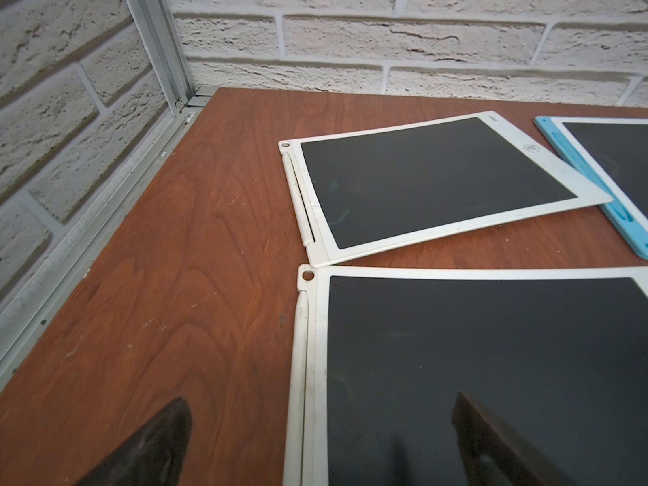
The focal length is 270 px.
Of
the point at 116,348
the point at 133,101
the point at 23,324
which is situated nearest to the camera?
the point at 116,348

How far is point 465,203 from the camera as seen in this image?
22.4 centimetres

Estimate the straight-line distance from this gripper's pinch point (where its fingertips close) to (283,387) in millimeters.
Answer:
63

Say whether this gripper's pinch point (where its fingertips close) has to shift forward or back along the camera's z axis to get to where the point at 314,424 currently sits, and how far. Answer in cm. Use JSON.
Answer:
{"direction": "forward", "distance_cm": 4.2}

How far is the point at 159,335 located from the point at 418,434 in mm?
159

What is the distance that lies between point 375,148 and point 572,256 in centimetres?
18.0

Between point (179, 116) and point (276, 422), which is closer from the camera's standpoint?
point (276, 422)

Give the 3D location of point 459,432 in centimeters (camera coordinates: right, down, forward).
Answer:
(4.6, 6.0, 9.1)

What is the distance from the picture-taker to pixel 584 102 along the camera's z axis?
0.364m

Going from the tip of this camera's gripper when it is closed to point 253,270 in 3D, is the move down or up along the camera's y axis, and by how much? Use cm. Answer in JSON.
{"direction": "up", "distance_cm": 3.4}

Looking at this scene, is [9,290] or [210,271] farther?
[9,290]

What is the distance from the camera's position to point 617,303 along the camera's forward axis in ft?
0.557

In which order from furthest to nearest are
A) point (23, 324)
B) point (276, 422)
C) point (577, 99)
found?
point (577, 99) > point (23, 324) > point (276, 422)

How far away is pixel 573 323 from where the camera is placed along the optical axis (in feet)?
0.534

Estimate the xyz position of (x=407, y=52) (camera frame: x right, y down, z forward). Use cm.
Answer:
(10.7, -22.9, 35.6)

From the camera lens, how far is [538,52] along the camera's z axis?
338 mm

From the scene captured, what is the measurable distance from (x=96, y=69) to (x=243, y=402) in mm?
337

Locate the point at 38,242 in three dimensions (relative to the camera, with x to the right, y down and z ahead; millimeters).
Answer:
(-254, -1, 244)

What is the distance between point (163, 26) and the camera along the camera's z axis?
1.159 ft

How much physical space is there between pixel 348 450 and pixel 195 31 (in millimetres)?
474

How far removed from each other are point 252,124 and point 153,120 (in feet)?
0.462

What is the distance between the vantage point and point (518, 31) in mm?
328

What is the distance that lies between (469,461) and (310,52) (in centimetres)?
42.5

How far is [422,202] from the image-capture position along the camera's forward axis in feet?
0.744

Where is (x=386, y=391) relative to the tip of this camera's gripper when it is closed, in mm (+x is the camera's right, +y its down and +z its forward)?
(33, 21, 50)

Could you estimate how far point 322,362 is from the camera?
154 mm

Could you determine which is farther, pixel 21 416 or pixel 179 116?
pixel 179 116
